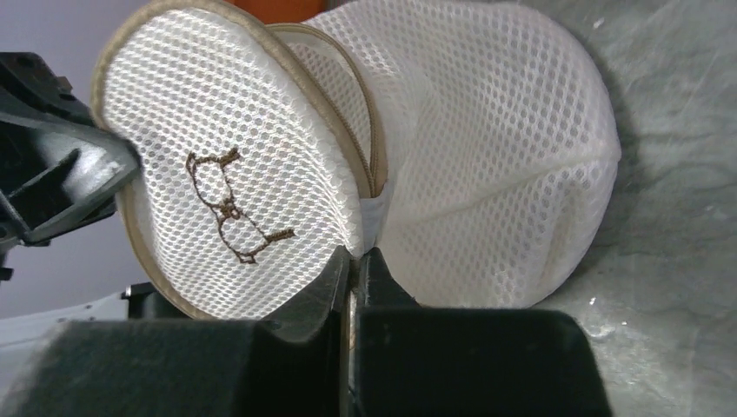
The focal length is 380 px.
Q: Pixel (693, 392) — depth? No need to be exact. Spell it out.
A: one hundred twenty-four millimetres
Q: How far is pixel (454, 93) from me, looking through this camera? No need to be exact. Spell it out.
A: one hundred eighty-six millimetres
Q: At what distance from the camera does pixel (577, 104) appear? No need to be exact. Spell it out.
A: one hundred forty-eight millimetres
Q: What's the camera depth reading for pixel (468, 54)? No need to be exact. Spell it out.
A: one hundred eighty-one millimetres
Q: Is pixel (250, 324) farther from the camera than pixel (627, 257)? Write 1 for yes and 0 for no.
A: 0
